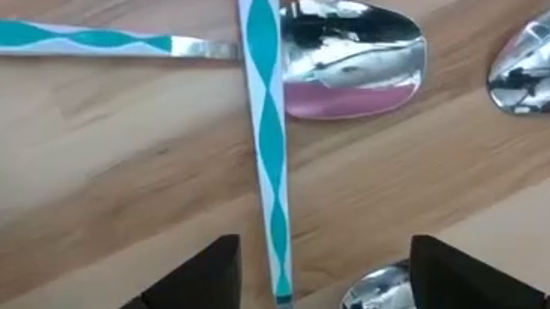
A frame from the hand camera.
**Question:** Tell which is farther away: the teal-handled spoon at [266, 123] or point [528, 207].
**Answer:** point [528, 207]

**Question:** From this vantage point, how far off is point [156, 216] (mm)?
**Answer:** 172

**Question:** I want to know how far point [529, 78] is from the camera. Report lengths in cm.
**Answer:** 18.3

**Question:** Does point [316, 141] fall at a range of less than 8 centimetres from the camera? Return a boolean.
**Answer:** false

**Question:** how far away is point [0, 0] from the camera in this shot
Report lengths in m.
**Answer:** 0.165

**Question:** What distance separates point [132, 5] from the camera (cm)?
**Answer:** 17.1

